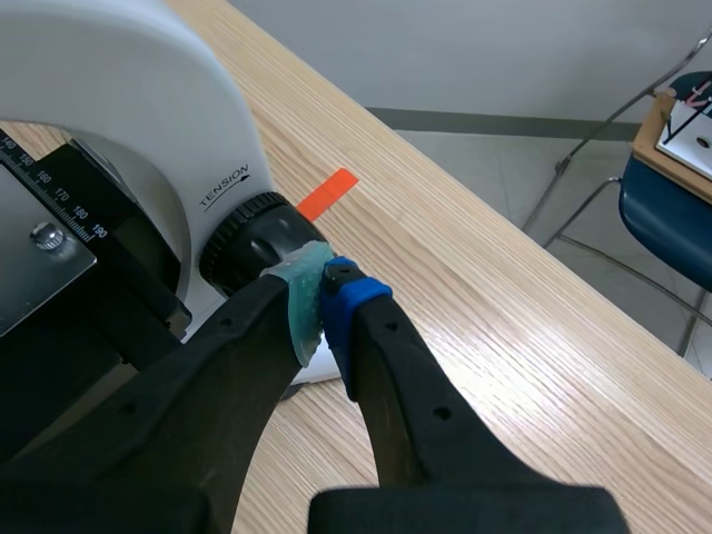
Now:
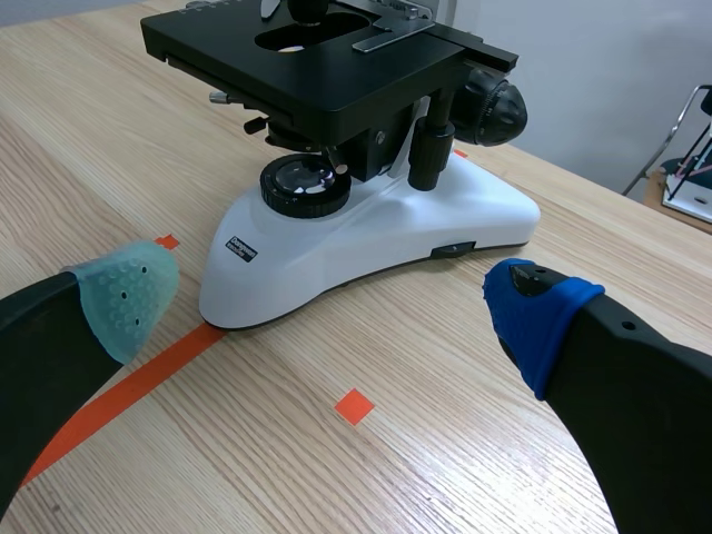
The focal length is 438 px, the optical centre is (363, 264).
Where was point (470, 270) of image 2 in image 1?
[301, 407]
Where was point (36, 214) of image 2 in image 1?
out of view
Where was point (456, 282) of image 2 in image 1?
[277, 429]
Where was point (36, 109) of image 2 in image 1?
out of view
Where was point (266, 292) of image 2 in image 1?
out of view
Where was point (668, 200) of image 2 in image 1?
[663, 143]
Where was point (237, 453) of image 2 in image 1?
out of view
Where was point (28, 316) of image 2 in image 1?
on the gripper
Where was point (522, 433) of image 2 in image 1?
out of view
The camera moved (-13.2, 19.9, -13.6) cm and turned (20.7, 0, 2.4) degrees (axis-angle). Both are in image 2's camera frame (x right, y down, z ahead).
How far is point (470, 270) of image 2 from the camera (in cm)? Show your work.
Match in image 1: (301, 407)
Lens distortion: small
With the camera's turn undone = (301, 407) rotated by (-20.7, 0, -2.4) degrees = (299, 619)
Shift in y = 619 - 270 = 349 px
Pixels from centre = 619 - 264 = 355 px
Depth = (focal length · move down - pixels from centre · move ahead) / shift = (438 · 19.9 - 355 · (-13.6)) / 349 = (8716.2 - (-4828)) / 349 = 13544.2 / 349 = 38.8 cm
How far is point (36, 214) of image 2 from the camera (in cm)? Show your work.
Match in image 1: out of view, so can't triangulate
Depth by eye ≈ 38.0 cm
